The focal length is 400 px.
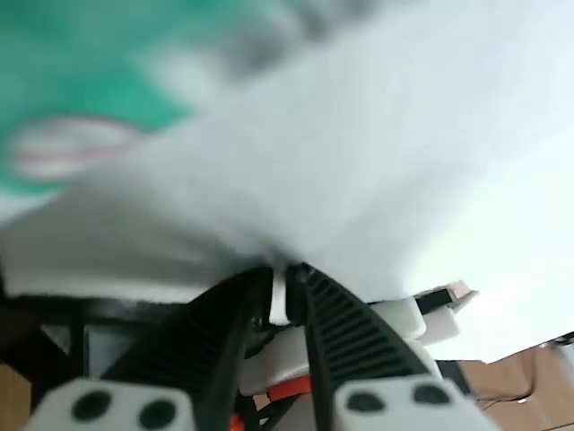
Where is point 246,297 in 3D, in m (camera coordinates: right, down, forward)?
(-0.014, 0.023, 0.114)

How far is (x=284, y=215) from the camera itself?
0.121 metres

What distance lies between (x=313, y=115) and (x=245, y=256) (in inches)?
2.30

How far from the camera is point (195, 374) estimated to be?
8.6cm

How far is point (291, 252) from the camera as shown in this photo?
0.139m

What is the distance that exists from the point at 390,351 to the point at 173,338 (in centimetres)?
5.1

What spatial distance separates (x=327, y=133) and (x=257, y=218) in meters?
0.035

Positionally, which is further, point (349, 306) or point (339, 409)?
point (349, 306)

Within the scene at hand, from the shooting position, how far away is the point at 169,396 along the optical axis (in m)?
0.075

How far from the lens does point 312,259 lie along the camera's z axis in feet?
0.484

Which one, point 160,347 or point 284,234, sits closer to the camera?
point 160,347

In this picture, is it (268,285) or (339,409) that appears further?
(268,285)

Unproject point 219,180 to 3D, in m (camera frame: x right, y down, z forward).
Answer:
(-0.019, -0.009, 0.101)

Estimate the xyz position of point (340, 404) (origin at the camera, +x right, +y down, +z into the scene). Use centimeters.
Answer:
(0.8, 3.5, 7.6)

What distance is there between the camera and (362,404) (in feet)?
0.253

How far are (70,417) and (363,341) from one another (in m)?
0.062

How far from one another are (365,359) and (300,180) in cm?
4.8

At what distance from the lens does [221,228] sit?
0.384ft

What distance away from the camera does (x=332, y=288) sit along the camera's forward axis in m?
0.116

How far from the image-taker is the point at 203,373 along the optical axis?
8.6 cm
